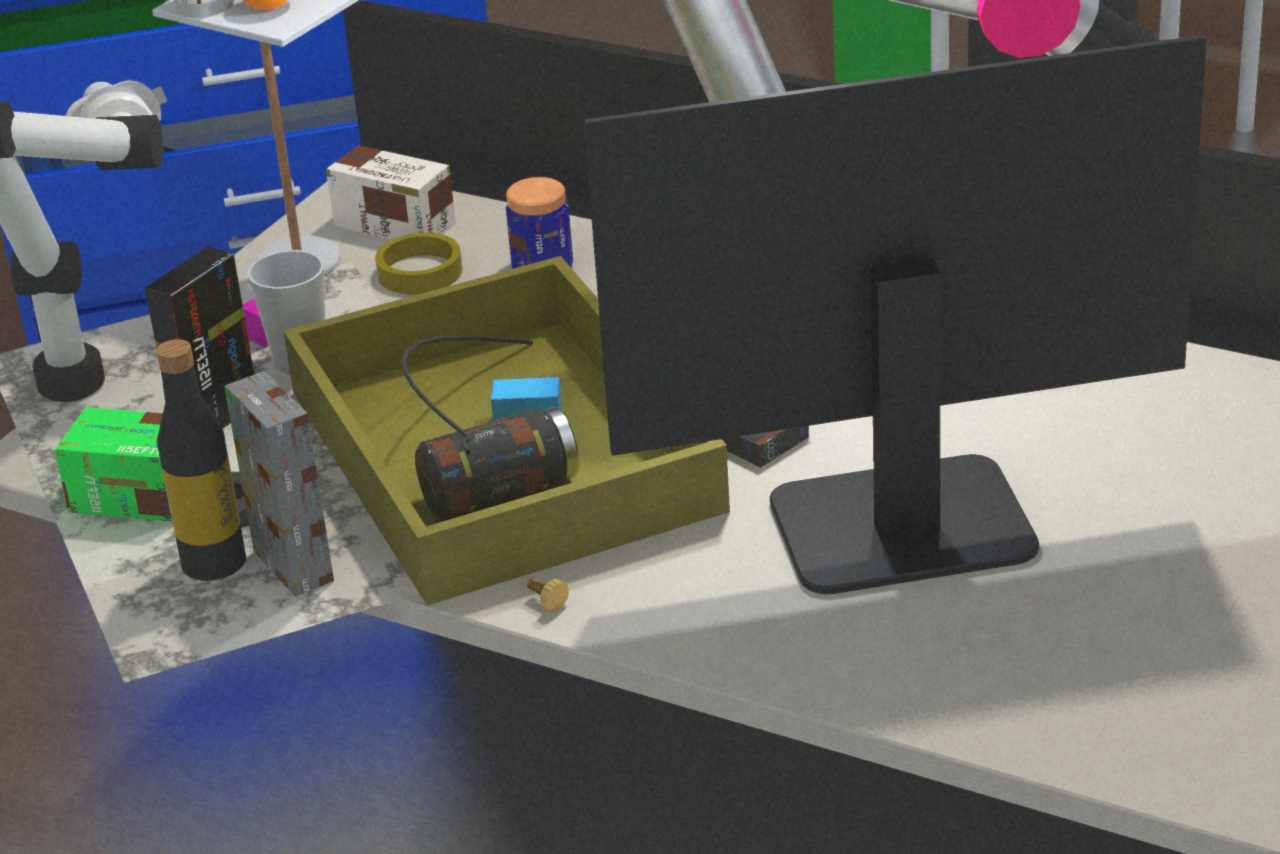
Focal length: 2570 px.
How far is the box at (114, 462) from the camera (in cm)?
244.8
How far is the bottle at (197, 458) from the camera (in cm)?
226.3
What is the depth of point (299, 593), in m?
2.32
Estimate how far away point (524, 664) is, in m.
3.23
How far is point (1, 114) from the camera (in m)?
2.34
